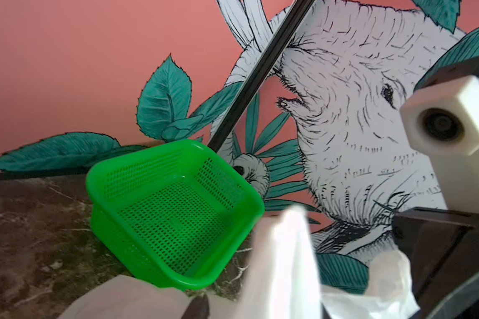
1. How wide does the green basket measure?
26.8 cm
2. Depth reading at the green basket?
65.3 cm
